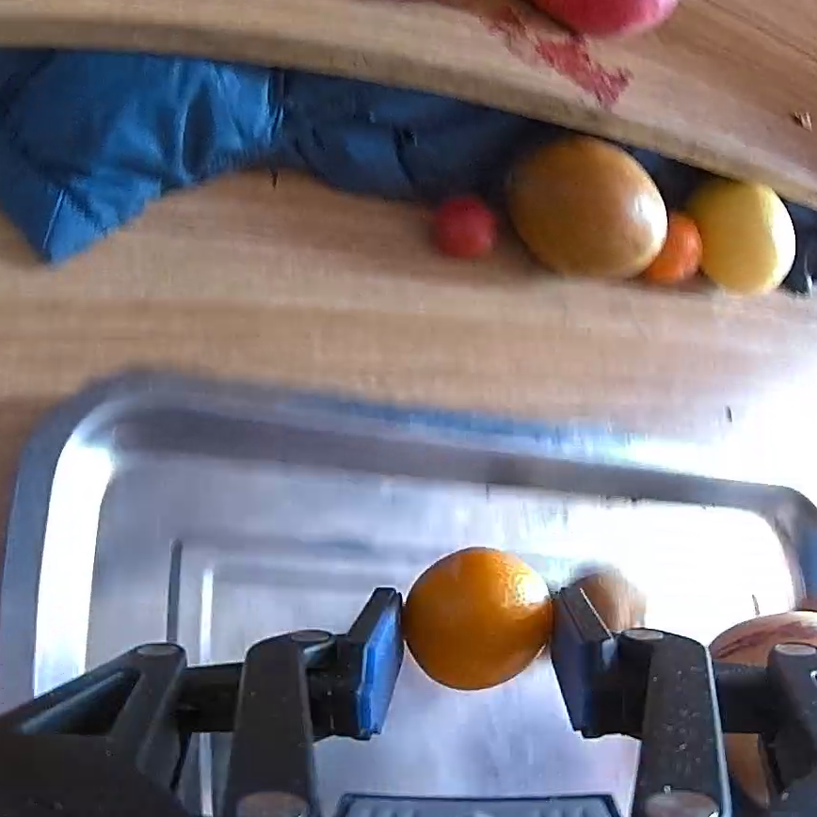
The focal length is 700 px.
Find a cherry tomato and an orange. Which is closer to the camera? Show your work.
Cherry tomato: pixel (464, 226), depth ≈ 25.8 cm
Orange: pixel (476, 616), depth ≈ 14.4 cm
Compare the depths: 14.4 < 25.8
Closer to the camera: orange
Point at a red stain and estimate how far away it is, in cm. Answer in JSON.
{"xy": [566, 59], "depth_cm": 24.9}
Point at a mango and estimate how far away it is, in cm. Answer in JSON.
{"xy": [586, 207], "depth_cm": 25.5}
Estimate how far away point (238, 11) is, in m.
0.186
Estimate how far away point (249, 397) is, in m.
0.191
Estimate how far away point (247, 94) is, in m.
0.206
